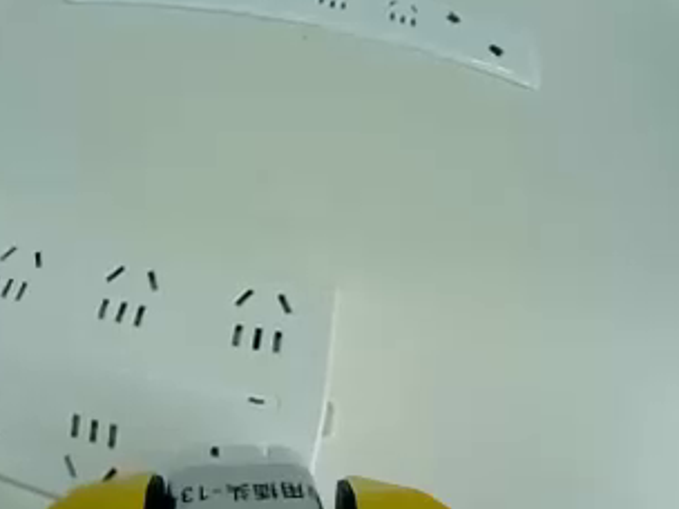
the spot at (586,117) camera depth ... 32 cm
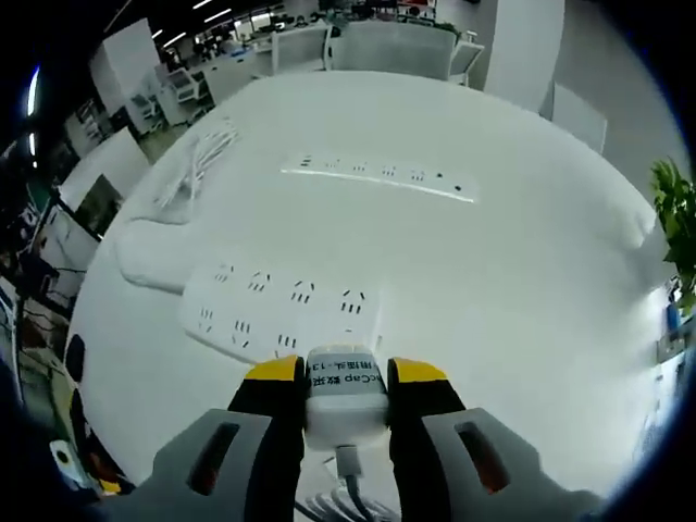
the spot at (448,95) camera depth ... 49 cm
